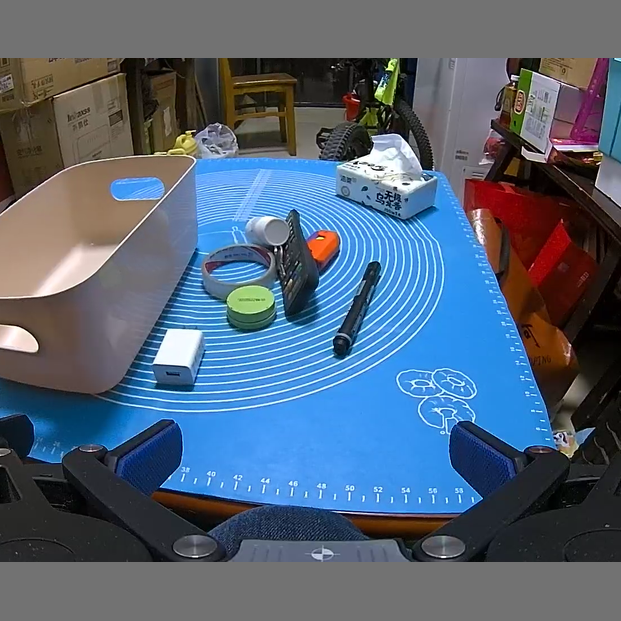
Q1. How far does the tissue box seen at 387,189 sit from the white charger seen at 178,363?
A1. approx. 40.8 centimeters

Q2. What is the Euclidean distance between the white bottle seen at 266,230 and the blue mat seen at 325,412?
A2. approx. 23.9 centimeters

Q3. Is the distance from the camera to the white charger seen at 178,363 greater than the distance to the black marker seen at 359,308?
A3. nope

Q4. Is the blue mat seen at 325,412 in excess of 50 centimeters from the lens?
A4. nope

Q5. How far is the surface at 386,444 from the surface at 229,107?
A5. approx. 216.6 centimeters

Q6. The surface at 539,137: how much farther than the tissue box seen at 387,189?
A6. approx. 38.8 centimeters

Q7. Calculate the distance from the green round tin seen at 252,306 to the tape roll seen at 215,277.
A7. approx. 10.0 centimeters

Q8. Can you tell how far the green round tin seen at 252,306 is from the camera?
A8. approx. 41.4 centimeters

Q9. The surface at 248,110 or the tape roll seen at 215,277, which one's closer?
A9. the tape roll seen at 215,277

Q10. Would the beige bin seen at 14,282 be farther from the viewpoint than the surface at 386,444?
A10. yep

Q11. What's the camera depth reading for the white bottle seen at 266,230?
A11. approx. 48.5 centimeters

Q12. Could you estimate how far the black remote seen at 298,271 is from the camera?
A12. approx. 43.0 centimeters

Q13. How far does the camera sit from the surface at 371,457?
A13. approx. 30.1 centimeters

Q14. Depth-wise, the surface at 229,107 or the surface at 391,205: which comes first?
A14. the surface at 391,205

